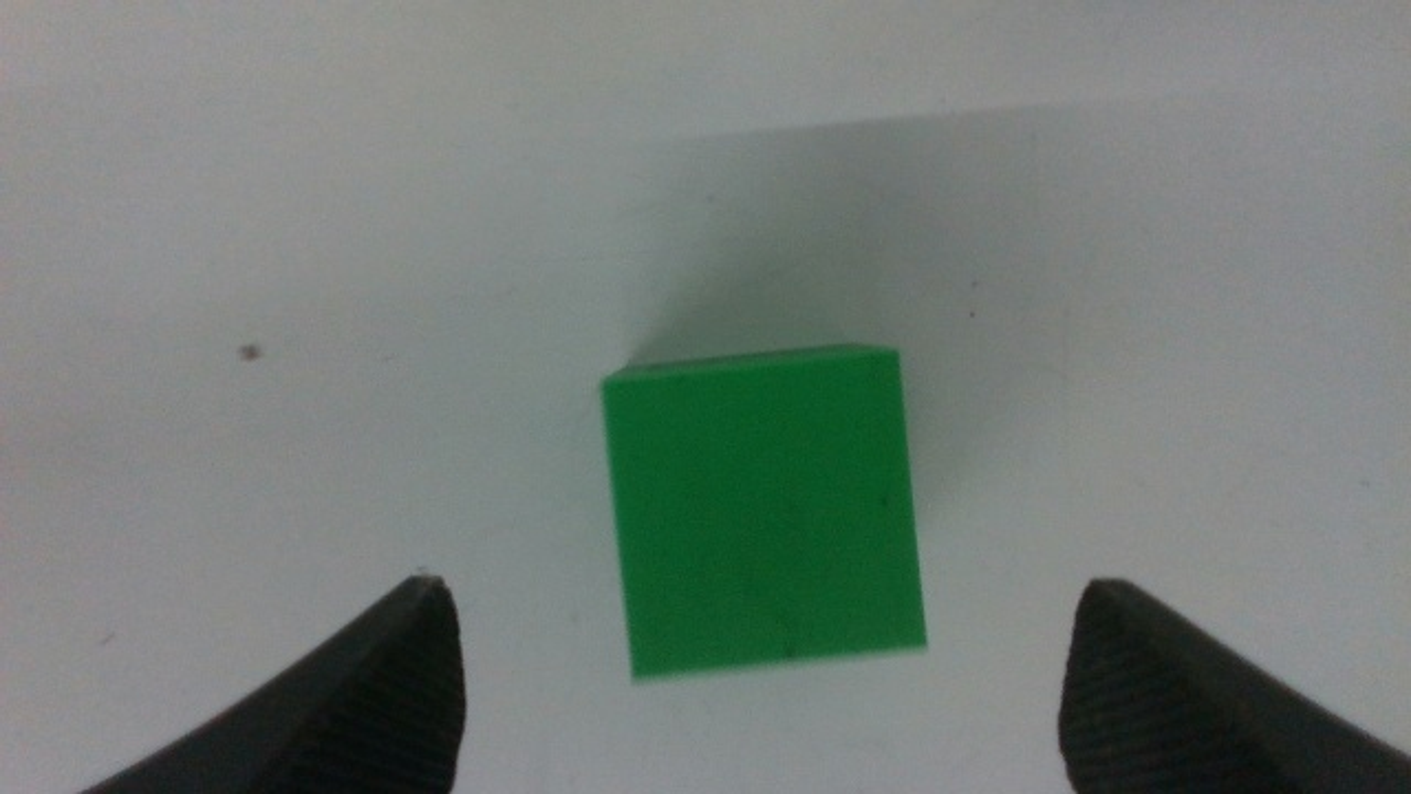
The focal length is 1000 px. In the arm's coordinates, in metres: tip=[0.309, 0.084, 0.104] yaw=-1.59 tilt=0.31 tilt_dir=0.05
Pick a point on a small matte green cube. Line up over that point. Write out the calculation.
Small matte green cube: at (757, 440)
Spot straight below the gripper: (752, 574)
Offset right in the picture: about 0.001 m
Offset up in the picture: about 0.022 m
Picture right, in the arm's axes = (cos(yaw), sin(yaw)) = (cos(-1.59), sin(-1.59)) = (-0.019, -1.000)
Picture up, in the arm's axes = (-sin(yaw), cos(yaw)) = (1.000, -0.019)
Move = offset right * picture right + offset up * picture up = 0.001 * (-0.019, -1.000) + 0.022 * (1.000, -0.019) = (0.022, -0.001) m
New position = tip + move = (0.309, 0.084) + (0.022, -0.001) = (0.331, 0.083) m
Length of the move = sqrt(0.022^2 + (-0.001)^2) = 0.022 m
Lined up to begin with (within 0.02 m)? 0.022 >= 0.02, so no
